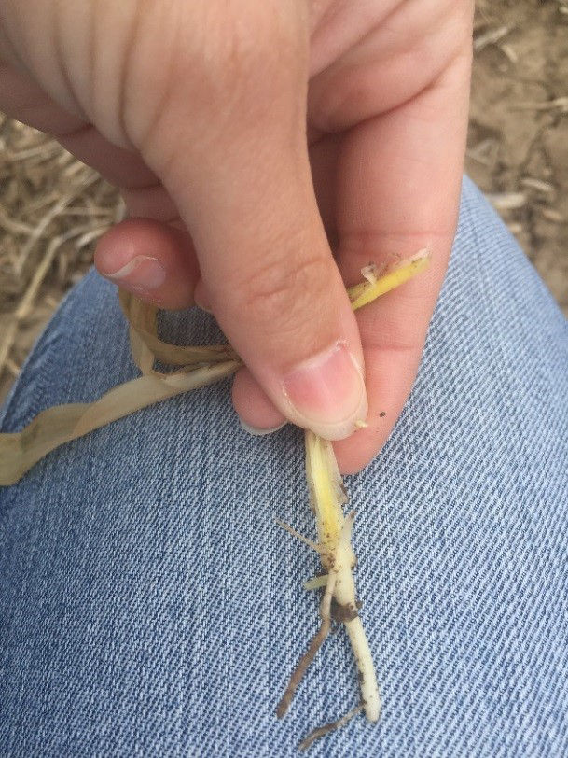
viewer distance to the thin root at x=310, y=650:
204 mm.
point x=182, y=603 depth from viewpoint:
212 mm.
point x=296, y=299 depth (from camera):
201 mm.
